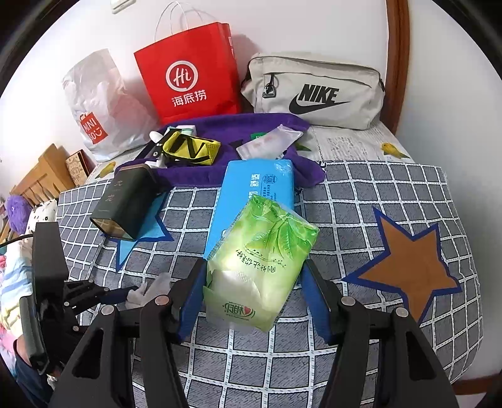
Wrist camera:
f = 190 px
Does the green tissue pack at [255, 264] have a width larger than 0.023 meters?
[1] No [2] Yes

2

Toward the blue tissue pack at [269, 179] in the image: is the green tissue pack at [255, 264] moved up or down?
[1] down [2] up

2

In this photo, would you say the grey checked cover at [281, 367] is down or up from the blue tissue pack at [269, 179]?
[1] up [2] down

2

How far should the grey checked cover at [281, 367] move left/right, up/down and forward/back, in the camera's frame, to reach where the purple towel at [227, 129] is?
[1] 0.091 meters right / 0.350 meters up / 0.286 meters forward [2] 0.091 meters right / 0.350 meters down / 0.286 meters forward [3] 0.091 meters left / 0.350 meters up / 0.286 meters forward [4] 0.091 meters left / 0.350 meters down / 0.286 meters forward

3

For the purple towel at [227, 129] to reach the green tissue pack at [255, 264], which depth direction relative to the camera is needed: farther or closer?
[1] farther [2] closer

2

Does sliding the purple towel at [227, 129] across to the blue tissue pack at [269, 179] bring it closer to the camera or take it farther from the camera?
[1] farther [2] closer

2

